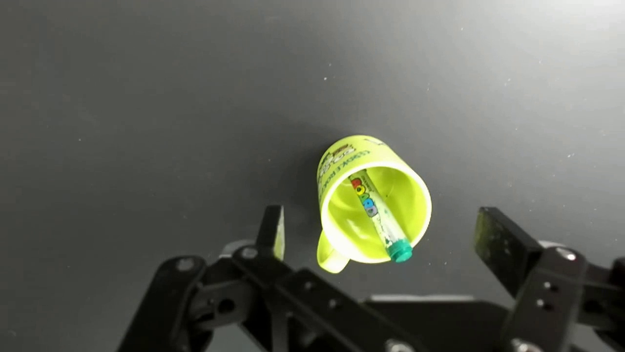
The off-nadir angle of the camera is 19 degrees.
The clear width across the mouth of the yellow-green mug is 7.9 cm.
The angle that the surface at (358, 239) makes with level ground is 84 degrees.
